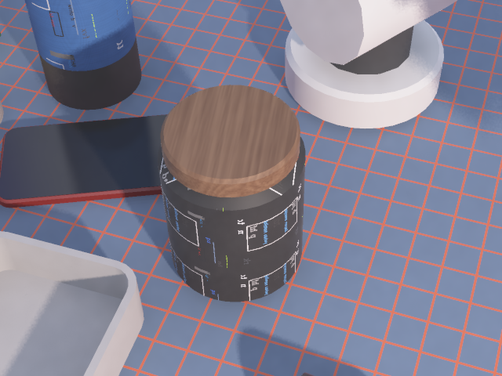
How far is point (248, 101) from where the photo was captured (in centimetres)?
50.8

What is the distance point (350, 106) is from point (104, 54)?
18.5cm

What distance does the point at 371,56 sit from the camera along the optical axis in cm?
63.1

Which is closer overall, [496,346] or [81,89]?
[496,346]

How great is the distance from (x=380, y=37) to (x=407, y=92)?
2.28 inches

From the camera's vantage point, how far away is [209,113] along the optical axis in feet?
1.645

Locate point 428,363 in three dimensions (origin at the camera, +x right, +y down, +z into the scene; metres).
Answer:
(0.107, 0.106, 0.522)

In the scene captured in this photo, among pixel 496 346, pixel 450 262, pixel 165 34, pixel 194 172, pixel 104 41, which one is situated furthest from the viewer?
pixel 165 34

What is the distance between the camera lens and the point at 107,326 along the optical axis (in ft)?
1.774

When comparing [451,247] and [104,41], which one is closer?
[451,247]

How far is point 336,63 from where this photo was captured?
2.027 feet

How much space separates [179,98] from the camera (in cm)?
68.2

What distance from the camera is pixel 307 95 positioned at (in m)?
0.652

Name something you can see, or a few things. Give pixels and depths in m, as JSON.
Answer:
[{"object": "jar", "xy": [233, 191], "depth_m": 0.472}]

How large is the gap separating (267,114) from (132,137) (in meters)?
0.173

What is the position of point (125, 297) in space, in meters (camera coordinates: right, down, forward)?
(-0.075, 0.065, 0.513)

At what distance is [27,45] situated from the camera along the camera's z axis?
73.0cm

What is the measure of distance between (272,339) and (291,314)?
2.2 centimetres
